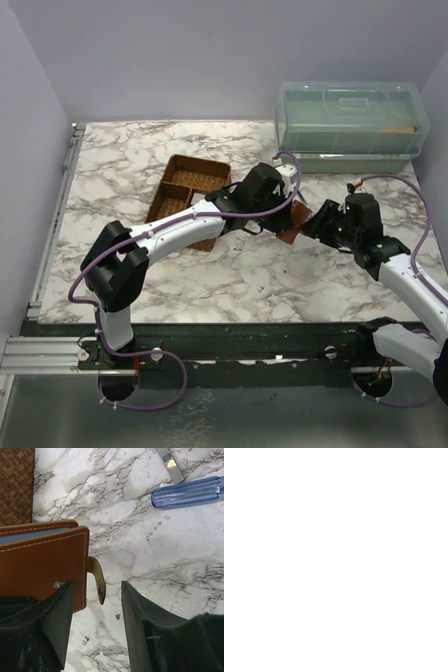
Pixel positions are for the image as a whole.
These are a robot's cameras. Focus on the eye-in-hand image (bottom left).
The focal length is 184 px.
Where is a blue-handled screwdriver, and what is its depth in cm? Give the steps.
Position in the image: (201, 491)
Edges: (200, 479), (205, 503)
Apparent size = √((205 - 200)² + (503 - 479)²) = 25 px
Real size ≈ 2.4 cm
Depth = focal length · real size / apparent size = 184 · 2.4 / 25 = 17.7 cm
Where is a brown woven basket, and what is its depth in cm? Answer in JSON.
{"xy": [11, 486], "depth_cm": 30.9}
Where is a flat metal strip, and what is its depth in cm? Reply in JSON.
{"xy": [170, 464], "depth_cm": 20.3}
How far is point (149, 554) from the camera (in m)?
0.236
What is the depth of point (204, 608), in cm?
20.7
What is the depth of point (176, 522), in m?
0.214
